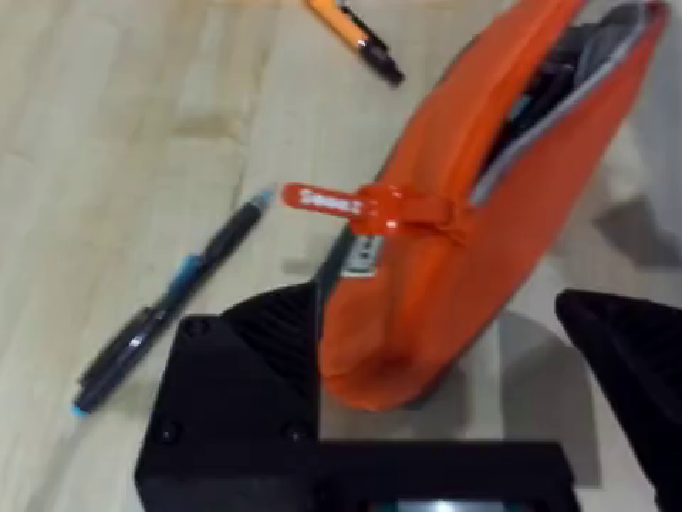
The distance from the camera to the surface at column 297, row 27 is 12.7 in.
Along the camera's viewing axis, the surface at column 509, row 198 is 7.6 in out.
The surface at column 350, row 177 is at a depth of 11.4 in.
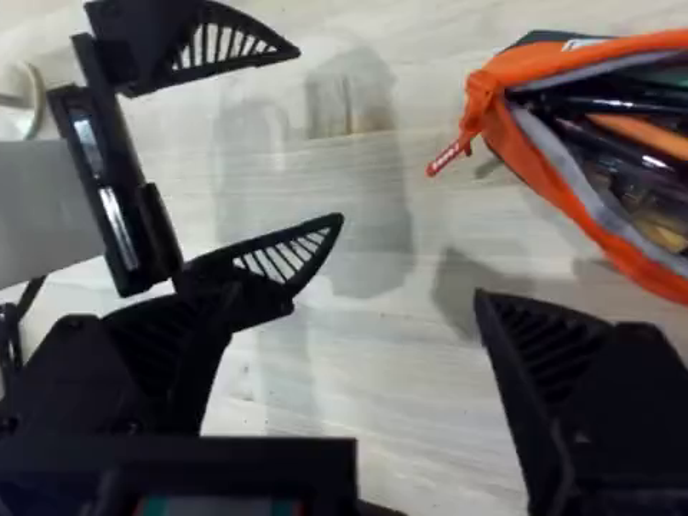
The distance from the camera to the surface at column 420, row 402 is 15.3 in.
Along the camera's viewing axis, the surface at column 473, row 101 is 11.0 in out.
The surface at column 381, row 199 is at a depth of 15.5 in.
